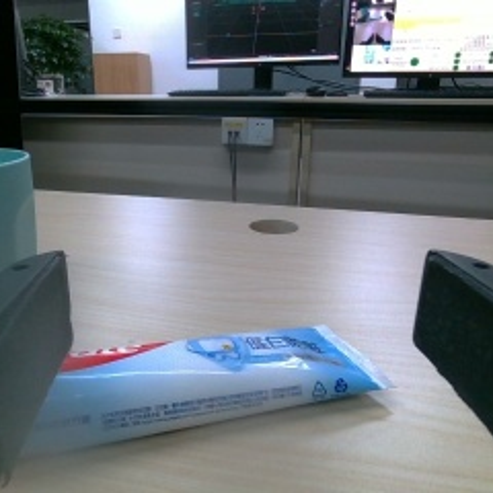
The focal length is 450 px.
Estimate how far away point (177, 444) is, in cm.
18.0
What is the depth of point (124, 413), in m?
0.17
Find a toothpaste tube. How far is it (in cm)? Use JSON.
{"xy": [136, 391], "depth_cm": 17.4}
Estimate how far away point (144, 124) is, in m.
1.53
